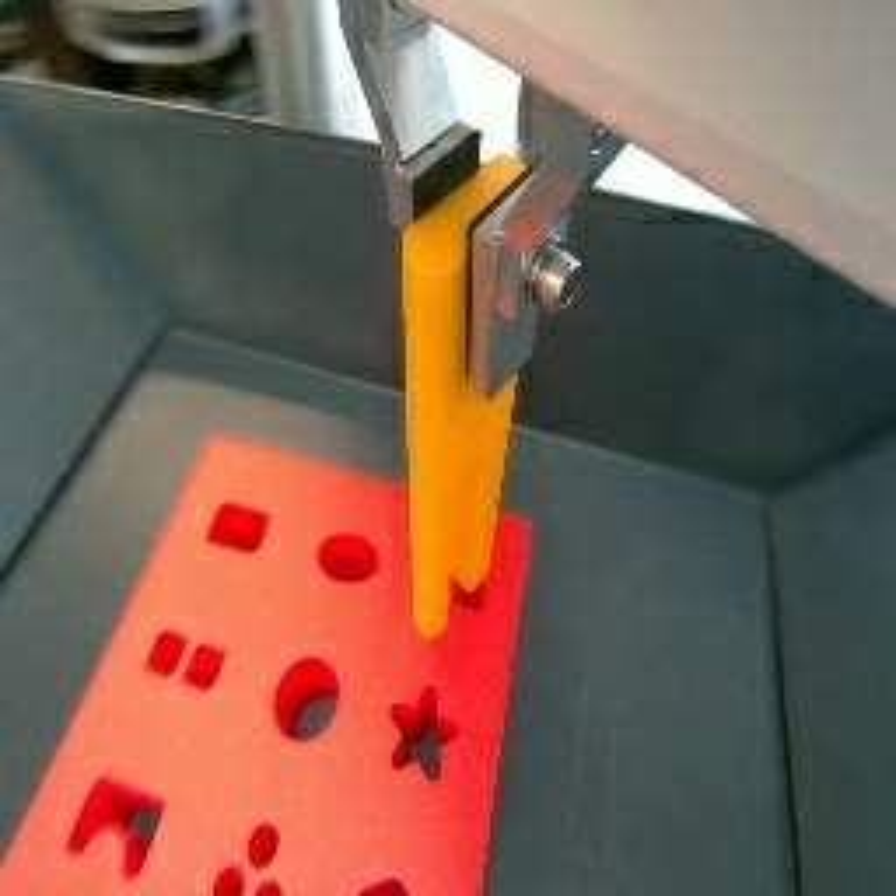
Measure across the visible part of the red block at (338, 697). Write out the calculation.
Real size: about 22.6 cm
Endpoints: (102, 664), (501, 720)
Apparent size = sqrt((501 - 102)^2 + (720 - 664)^2) = 403 px
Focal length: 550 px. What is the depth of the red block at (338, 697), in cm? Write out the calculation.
Depth = focal length * real size / apparent size = 550 * 22.6 / 403 = 30.8 cm
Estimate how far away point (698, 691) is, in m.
0.351
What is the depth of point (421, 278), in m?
0.126
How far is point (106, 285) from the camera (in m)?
0.471
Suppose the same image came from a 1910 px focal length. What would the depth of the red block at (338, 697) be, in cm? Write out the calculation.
Depth = focal length * real size / apparent size = 1910 * 22.6 / 403 = 107.1 cm
